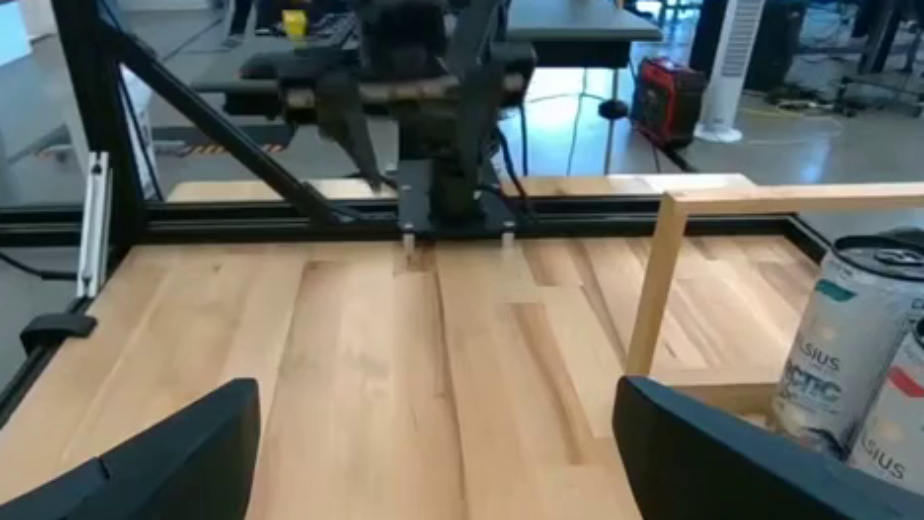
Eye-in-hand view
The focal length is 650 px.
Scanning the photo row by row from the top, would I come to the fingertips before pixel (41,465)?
Yes.
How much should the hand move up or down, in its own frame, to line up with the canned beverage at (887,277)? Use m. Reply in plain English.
You'd move 0.051 m down.
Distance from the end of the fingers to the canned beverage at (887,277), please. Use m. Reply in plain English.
0.324 m, roughly.
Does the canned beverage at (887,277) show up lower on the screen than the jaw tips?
No.
